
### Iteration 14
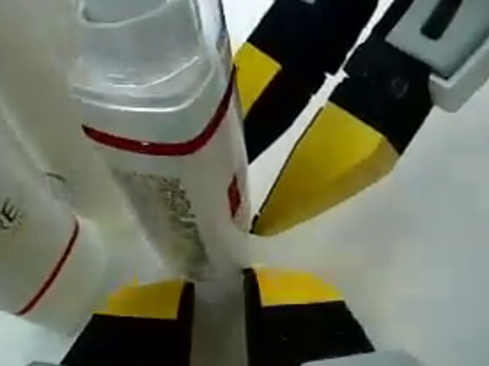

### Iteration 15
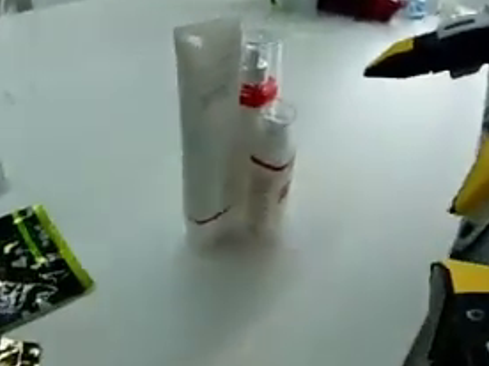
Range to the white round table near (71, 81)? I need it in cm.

55.0 cm

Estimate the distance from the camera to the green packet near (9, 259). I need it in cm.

27.1 cm

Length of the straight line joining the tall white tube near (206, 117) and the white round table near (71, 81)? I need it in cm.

41.7 cm

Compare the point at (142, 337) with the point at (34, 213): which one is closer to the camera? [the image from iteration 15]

the point at (142, 337)

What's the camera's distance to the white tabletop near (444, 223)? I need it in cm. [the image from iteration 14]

13.9 cm

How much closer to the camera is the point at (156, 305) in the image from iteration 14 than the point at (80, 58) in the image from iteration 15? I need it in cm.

53.5 cm

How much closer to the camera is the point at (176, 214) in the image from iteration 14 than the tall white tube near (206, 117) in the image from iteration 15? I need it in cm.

15.2 cm

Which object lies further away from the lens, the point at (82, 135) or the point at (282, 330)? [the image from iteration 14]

the point at (82, 135)

